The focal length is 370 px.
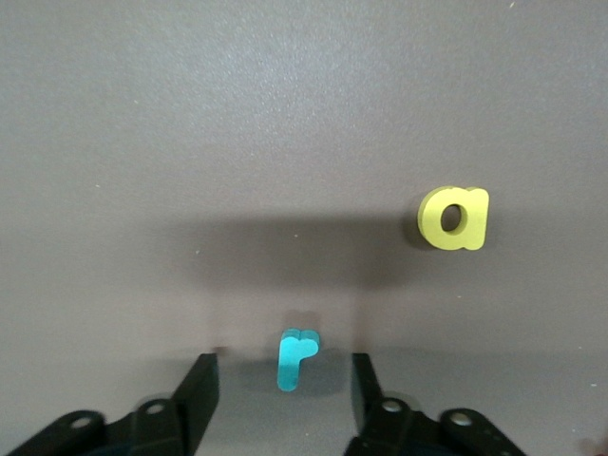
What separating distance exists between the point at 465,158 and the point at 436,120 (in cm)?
1.9

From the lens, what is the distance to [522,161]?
14.4 cm

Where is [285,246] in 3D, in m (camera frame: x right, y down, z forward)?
(-0.009, 0.006, 0.152)

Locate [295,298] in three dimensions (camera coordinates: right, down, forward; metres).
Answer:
(-0.005, 0.028, 0.156)

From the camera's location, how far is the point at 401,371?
162 millimetres

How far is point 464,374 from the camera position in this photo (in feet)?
0.532

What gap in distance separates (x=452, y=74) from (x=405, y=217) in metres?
0.057

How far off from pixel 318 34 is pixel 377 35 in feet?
0.072

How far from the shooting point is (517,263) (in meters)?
0.152

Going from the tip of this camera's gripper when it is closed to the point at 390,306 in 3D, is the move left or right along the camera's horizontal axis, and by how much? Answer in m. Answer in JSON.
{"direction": "right", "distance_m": 0.046}

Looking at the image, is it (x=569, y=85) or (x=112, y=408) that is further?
(x=112, y=408)

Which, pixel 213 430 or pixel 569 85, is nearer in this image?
pixel 569 85

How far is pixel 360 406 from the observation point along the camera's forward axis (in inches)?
5.09

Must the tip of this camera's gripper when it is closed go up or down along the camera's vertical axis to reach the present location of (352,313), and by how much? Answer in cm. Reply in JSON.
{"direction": "up", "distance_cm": 2.7}

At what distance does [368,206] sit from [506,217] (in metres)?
0.056

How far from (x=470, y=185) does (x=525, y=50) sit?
5.3cm

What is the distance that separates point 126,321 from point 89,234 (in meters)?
0.041

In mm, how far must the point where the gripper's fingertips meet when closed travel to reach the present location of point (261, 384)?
12

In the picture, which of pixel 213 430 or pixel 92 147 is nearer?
pixel 92 147

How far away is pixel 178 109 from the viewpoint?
0.142m

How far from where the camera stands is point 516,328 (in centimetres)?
15.7

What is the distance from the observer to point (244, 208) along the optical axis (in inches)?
5.87

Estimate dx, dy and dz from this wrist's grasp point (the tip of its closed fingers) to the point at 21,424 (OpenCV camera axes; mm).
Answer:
(-123, 27, 6)

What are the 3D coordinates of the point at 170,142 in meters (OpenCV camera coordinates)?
(-0.054, -0.035, 0.144)

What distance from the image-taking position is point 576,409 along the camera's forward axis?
0.165 m
